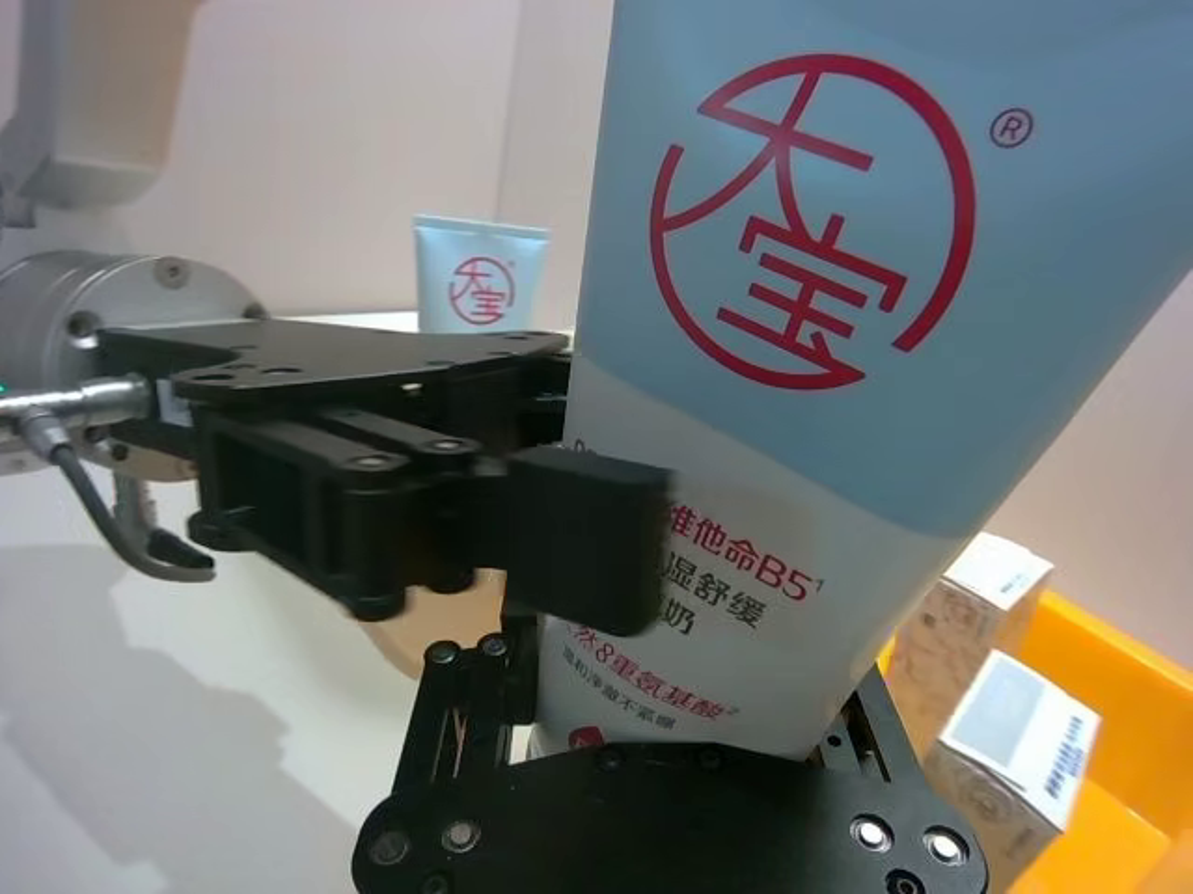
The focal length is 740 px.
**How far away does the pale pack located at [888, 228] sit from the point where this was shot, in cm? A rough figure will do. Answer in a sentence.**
The pale pack located at [888, 228] sits 7 cm from the camera.

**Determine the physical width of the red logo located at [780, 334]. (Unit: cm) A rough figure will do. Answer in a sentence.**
In reality, the red logo located at [780, 334] is 3 cm wide.

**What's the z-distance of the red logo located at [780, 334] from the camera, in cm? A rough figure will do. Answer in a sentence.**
Along the camera's viewing axis, the red logo located at [780, 334] is 8 cm out.

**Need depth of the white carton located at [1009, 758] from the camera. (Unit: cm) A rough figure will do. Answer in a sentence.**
The depth of the white carton located at [1009, 758] is 20 cm.

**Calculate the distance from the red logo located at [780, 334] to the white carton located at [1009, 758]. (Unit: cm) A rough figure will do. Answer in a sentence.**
Going straight from the red logo located at [780, 334] to the white carton located at [1009, 758] covers 18 cm.

